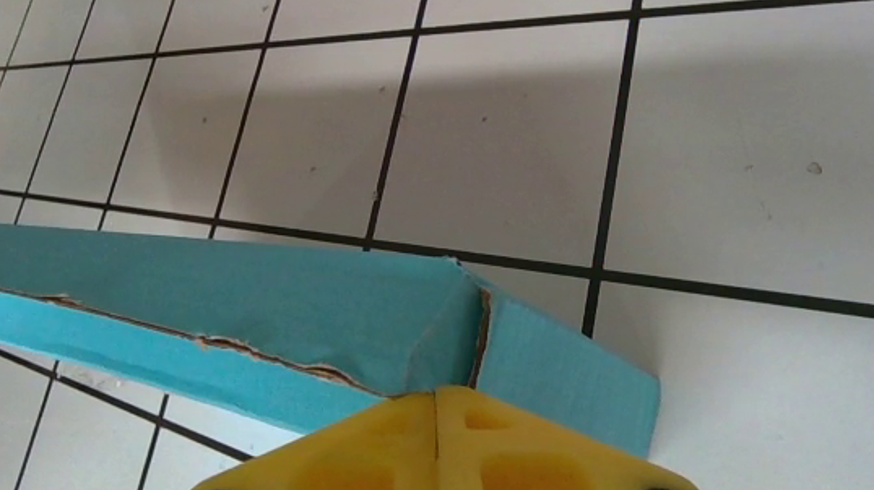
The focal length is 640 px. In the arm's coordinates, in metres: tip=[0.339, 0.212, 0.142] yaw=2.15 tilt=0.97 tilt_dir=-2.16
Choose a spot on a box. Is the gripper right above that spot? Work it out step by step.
Box: at (229, 299)
Spot straight below the gripper: (622, 440)
Gap right in the picture ≈ -0.045 m
Gap up in the picture ≈ 0.025 m
Picture right, in the arm's axes = (cos(yaw), sin(yaw)) = (cos(2.15), sin(2.15)) = (-0.547, 0.837)
Picture up, in the arm's axes = (-sin(yaw), cos(yaw)) = (-0.837, -0.547)
Move = gap right × picture right + gap up × picture up = -0.045 × (-0.547, 0.837) + 0.025 × (-0.837, -0.547) = (0.004, -0.051) m
New position = tip + move = (0.339, 0.212) + (0.004, -0.051) = (0.343, 0.161) m
Distance to move = √(0.004² + (-0.051)²) = 0.051 m
Lined up (within 0.02 m)? 0.051 ≥ 0.02, so no
